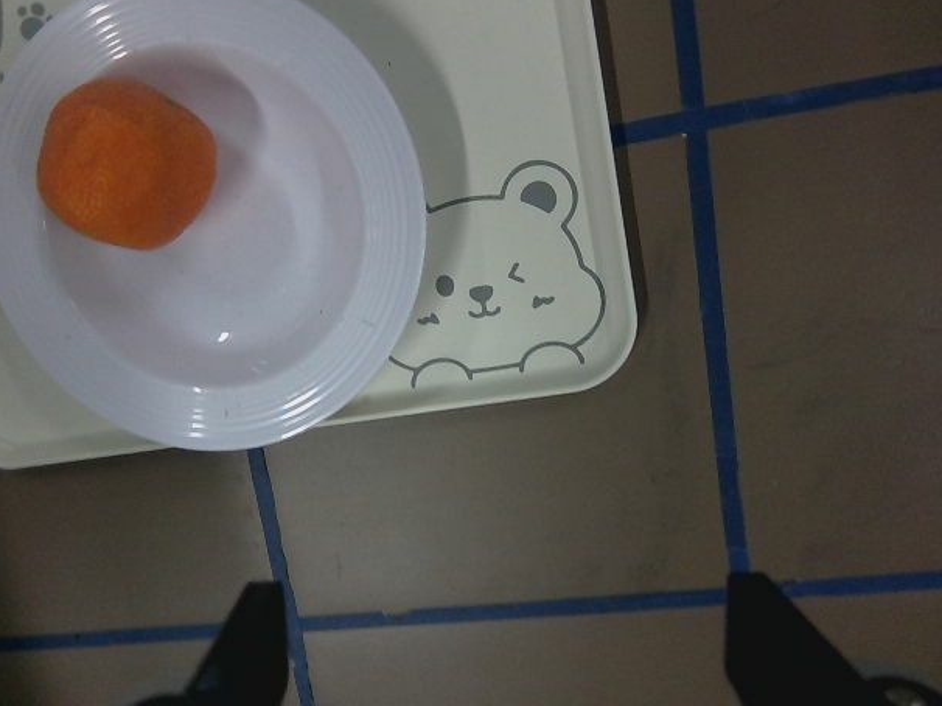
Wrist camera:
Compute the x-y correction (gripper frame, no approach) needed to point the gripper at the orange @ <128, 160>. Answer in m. 0.148 m to the left, then 0.114 m up.
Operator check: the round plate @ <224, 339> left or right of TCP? Left.
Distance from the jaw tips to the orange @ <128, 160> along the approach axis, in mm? About 159 mm.
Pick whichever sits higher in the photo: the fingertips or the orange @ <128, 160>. The orange @ <128, 160>.
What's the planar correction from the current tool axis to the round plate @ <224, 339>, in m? 0.130 m to the left, then 0.029 m up.
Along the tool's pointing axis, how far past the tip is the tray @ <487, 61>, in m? About 0.193 m.
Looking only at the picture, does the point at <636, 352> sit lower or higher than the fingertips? Higher.
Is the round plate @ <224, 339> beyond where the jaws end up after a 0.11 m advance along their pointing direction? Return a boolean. True
